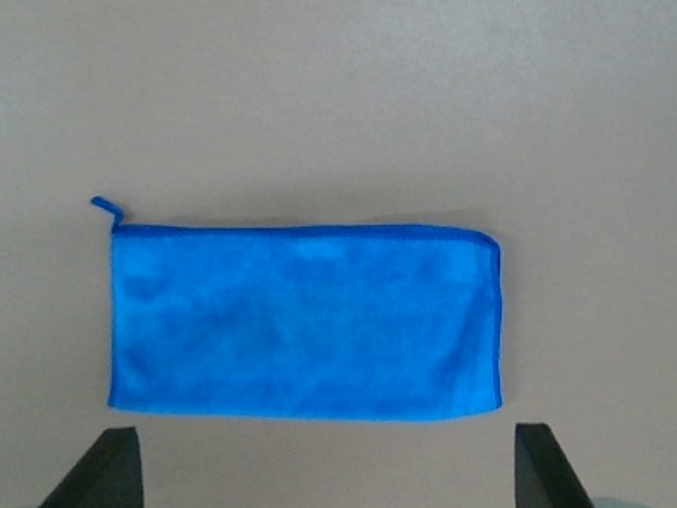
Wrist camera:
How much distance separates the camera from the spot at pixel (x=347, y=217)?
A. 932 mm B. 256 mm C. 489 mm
C. 489 mm
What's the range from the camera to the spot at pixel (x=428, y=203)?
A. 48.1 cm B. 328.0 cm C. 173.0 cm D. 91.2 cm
A. 48.1 cm
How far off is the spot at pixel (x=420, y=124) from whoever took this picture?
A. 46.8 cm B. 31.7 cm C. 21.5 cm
A. 46.8 cm
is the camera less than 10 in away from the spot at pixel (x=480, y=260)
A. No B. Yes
A. No
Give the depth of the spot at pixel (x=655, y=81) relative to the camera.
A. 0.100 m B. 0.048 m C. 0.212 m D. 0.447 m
D. 0.447 m
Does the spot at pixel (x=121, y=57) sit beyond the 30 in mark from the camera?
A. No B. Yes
A. No
